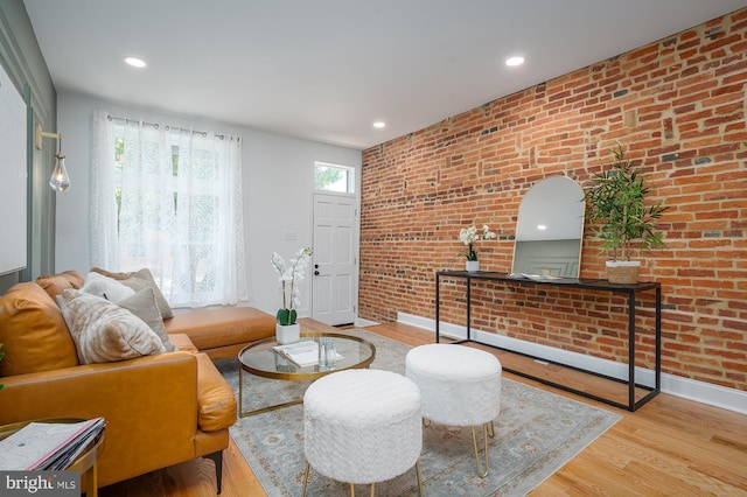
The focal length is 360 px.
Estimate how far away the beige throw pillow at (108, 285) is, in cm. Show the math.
Opposite edges: (85, 276), (134, 294)
Real span ≈ 35.9 cm
Apparent span = √((134 - 85)² + (294 - 276)²) = 52 px
Distance from the camera = focal length × real span / apparent span = 360 × 35.9 / 52 = 248.5 cm
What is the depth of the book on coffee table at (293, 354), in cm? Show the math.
Opposite edges: (273, 350), (318, 344)
Real span ≈ 30.0 cm
Apparent span = √((318 - 273)² + (350 - 344)²) = 45 px
Distance from the camera = focal length × real span / apparent span = 360 × 30.0 / 45 = 240.0 cm
